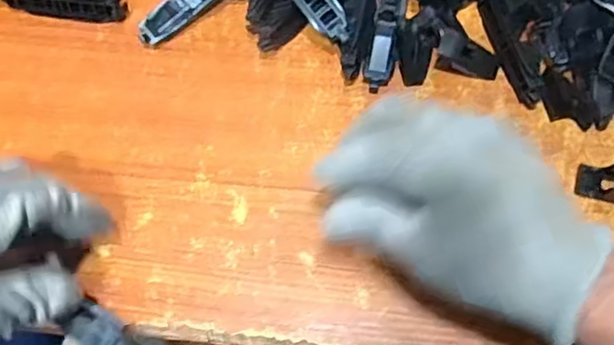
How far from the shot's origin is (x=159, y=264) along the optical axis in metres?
0.350

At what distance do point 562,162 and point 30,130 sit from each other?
0.313 metres

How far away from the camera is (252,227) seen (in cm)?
35.7

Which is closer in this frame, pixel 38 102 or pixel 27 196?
pixel 27 196

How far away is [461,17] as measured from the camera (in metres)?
0.407

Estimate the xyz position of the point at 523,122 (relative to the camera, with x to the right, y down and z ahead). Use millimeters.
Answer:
(128, -30, 374)

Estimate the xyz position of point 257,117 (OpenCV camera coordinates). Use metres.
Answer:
(-0.030, -0.033, 0.387)

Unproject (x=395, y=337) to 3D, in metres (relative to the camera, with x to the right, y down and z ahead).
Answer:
(0.046, 0.085, 0.327)

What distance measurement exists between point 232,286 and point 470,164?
0.489 feet

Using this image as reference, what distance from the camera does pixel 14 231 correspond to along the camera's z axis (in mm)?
273

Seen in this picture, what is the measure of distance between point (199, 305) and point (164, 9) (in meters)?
0.182

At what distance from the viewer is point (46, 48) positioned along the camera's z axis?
0.414m

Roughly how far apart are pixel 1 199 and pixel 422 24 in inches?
10.32

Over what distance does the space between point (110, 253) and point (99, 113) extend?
0.302ft

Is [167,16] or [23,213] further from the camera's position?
[167,16]

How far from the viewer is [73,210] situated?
0.309 metres

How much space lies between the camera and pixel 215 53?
406 millimetres

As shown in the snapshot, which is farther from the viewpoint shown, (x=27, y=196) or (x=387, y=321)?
(x=387, y=321)

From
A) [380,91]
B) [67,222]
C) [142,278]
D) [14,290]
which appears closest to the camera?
[14,290]

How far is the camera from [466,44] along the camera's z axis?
1.272 feet

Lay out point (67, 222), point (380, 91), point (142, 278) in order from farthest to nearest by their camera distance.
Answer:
point (380, 91), point (142, 278), point (67, 222)

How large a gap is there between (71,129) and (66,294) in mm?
121

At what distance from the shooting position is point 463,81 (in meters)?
0.390
